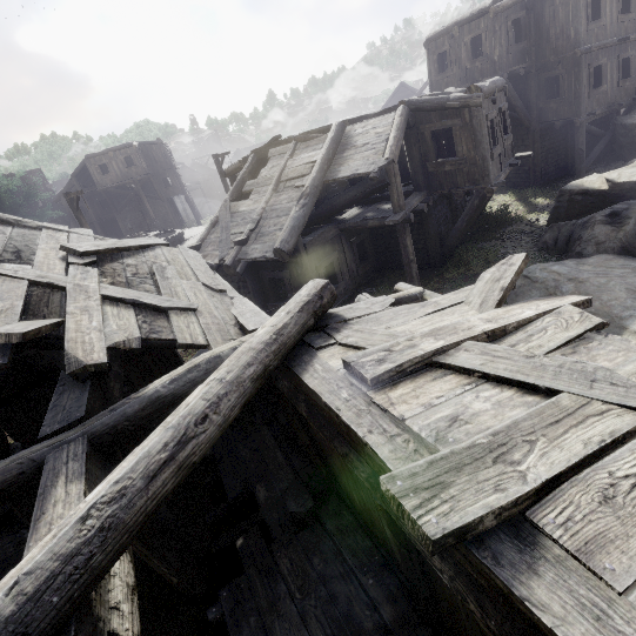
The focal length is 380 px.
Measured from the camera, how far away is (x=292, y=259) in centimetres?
1183

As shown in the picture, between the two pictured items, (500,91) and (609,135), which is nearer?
(500,91)

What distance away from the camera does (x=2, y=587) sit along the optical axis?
2.19 meters

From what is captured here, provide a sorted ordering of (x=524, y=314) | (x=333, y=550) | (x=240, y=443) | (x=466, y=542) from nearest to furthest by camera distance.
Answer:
(x=466, y=542) < (x=524, y=314) < (x=333, y=550) < (x=240, y=443)

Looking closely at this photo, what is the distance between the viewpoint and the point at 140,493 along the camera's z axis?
8.77 ft

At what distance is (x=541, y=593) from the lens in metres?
1.69

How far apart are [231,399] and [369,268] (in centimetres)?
1262

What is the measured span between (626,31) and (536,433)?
24724 millimetres

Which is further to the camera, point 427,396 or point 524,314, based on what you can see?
point 524,314

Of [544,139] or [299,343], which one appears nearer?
[299,343]

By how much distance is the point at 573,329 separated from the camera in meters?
3.77

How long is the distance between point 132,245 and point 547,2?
21.3 m

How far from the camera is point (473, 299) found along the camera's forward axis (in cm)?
491

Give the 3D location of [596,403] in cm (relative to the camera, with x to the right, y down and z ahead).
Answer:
(202, 62, 265)

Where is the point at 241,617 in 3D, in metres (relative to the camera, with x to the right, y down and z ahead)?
(-0.97, 3.83, 4.89)

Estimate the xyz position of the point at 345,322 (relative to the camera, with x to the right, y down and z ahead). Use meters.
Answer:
(0.36, 0.06, 4.83)

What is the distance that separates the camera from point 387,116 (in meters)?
12.5

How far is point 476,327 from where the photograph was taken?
3.97m

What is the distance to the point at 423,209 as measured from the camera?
40.5 ft

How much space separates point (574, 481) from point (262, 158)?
1699cm

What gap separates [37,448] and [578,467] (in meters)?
4.83

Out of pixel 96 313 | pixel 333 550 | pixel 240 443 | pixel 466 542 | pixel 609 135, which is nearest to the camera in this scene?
pixel 466 542

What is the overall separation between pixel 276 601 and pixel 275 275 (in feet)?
30.3
